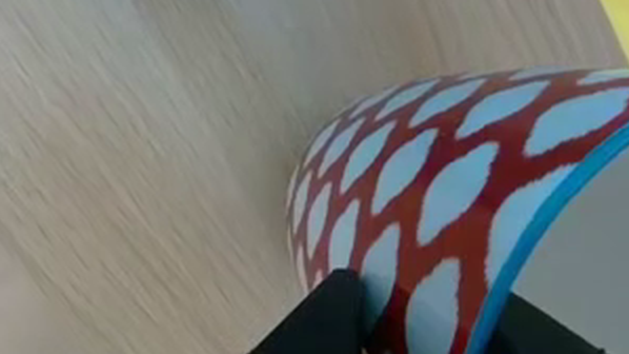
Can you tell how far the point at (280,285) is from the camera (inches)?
Looks like 8.2in.

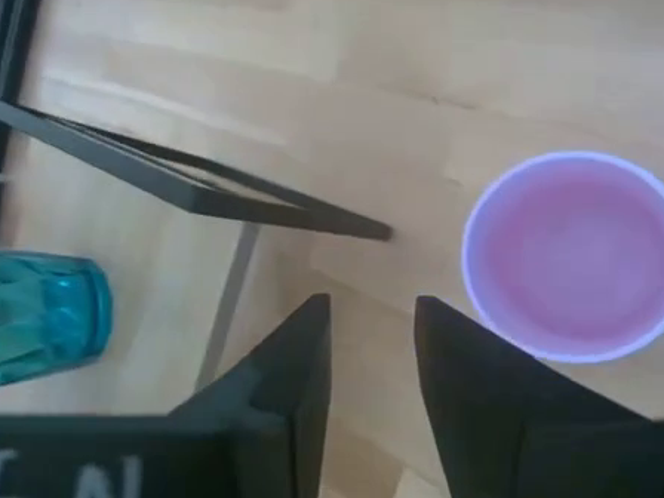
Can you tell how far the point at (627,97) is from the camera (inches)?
Looks like 10.9in.

